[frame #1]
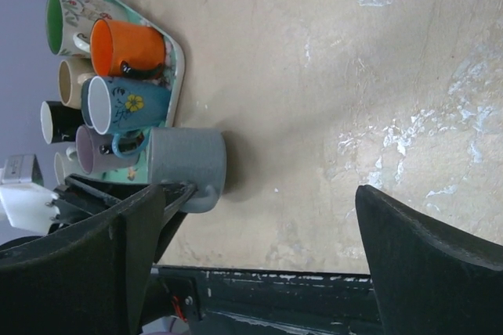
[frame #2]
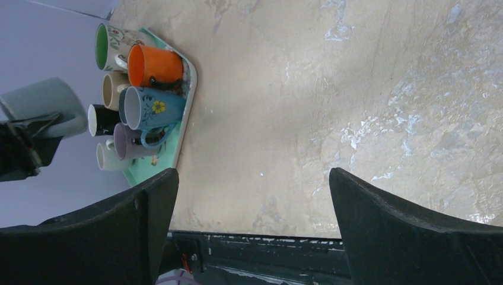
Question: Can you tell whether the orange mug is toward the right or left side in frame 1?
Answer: left

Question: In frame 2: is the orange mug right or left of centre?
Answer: left

